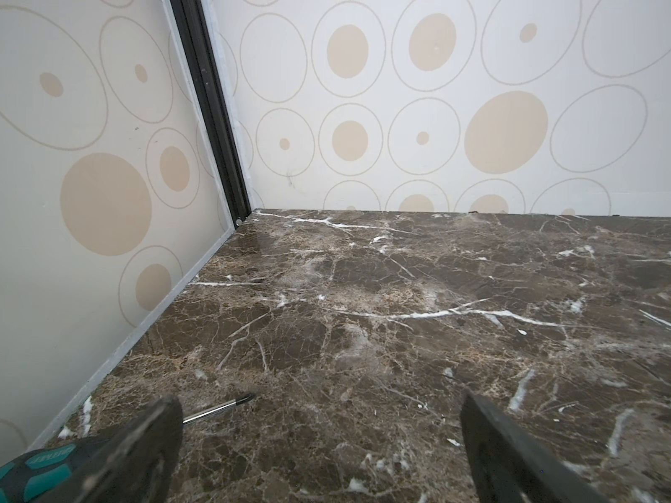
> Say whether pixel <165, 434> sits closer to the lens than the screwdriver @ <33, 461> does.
Yes
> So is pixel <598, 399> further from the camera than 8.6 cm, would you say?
Yes
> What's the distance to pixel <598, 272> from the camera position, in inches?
12.4
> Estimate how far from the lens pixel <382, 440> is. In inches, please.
7.6
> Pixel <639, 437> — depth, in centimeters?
18.8
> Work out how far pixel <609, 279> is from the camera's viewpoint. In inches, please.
12.0
